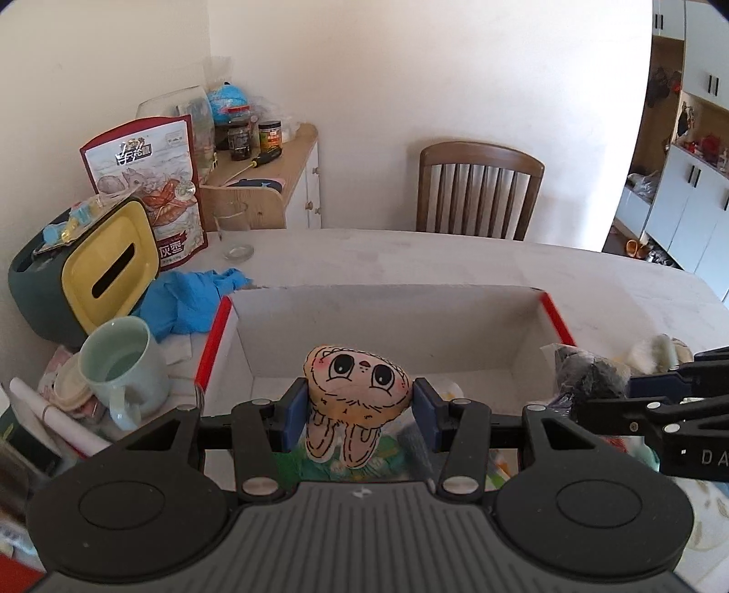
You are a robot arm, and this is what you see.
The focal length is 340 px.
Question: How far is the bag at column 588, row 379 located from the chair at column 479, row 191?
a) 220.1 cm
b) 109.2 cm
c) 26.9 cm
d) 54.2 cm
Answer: b) 109.2 cm

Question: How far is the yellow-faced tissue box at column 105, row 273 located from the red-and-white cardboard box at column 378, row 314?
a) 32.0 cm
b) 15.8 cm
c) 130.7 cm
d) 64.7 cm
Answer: a) 32.0 cm

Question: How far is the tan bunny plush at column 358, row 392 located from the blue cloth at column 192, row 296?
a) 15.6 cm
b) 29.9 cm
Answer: b) 29.9 cm

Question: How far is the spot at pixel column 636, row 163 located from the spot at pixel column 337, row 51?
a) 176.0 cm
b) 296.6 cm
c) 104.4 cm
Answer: b) 296.6 cm

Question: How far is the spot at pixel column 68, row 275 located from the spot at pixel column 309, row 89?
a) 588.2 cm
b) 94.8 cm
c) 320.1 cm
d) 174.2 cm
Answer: b) 94.8 cm

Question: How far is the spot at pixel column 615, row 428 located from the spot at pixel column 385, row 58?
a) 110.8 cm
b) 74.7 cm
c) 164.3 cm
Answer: a) 110.8 cm

